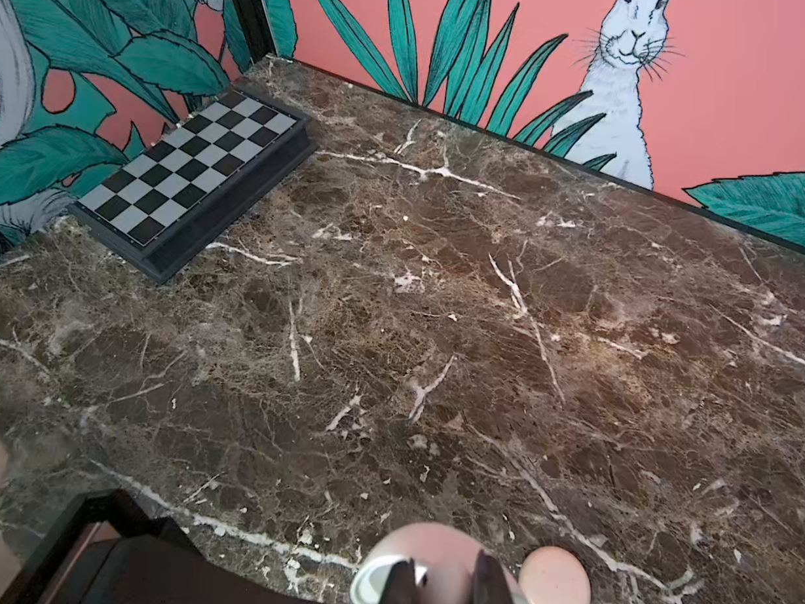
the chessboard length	24 centimeters.
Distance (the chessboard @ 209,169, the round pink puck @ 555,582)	50 centimeters.
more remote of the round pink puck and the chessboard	The chessboard.
